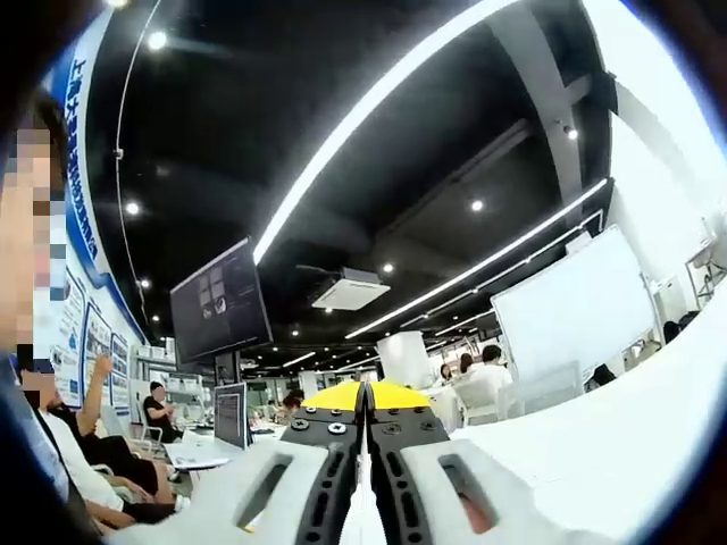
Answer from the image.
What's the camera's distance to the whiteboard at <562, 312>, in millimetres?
About 871 millimetres.
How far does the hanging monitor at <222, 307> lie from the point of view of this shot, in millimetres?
About 734 millimetres.
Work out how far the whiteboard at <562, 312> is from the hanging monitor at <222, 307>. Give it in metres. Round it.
About 1.49 metres.
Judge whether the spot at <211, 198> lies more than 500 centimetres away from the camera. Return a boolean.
False
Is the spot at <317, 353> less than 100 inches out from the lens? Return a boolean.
False
